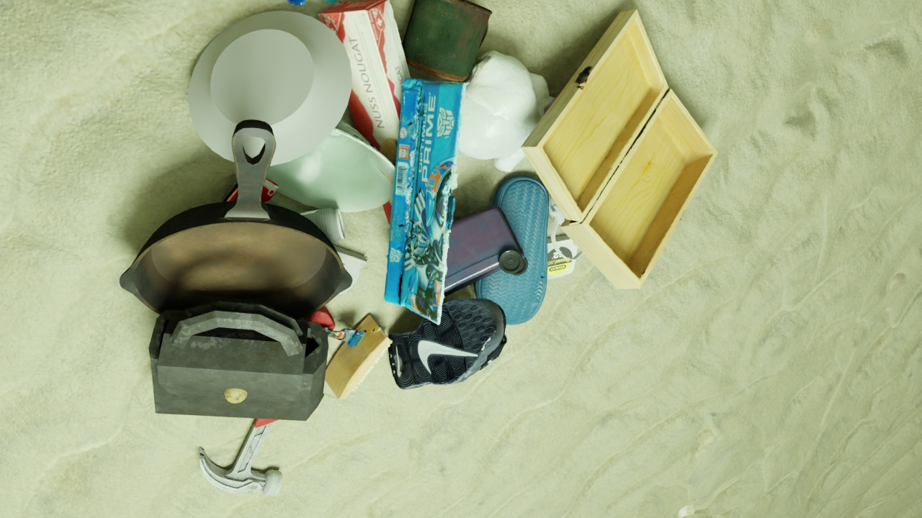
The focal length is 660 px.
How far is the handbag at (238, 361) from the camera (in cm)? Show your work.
Edge pixels: (149, 351), (327, 363)
True span parallel to the image plane: about 20.8 cm
Apparent span = sqrt((327 - 149)^2 + (363 - 351)^2) = 178 px
Distance from the camera = focal length * true span / apparent span = 660 * 20.8 / 178 = 77.1 cm
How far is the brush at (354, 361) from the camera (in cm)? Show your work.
Edge pixels: (381, 327), (329, 388)
True span parallel to the image plane: about 11.1 cm
Apparent span = sqrt((381 - 329)^2 + (388 - 327)^2) = 80 px
Distance from the camera = focal length * true span / apparent span = 660 * 11.1 / 80 = 91.6 cm
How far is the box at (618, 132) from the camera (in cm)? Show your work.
Edge pixels: (636, 11), (616, 287)
True span parallel to the image plane: about 35.1 cm
Apparent span = sqrt((636 - 616)^2 + (287 - 11)^2) = 277 px
Distance from the camera = focal length * true span / apparent span = 660 * 35.1 / 277 = 83.6 cm
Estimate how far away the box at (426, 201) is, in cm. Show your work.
Edge pixels: (435, 82), (415, 313)
True span parallel to the image plane: about 24.9 cm
Apparent span = sqrt((435 - 415)^2 + (313 - 82)^2) = 232 px
Distance from the camera = focal length * true span / apparent span = 660 * 24.9 / 232 = 70.8 cm
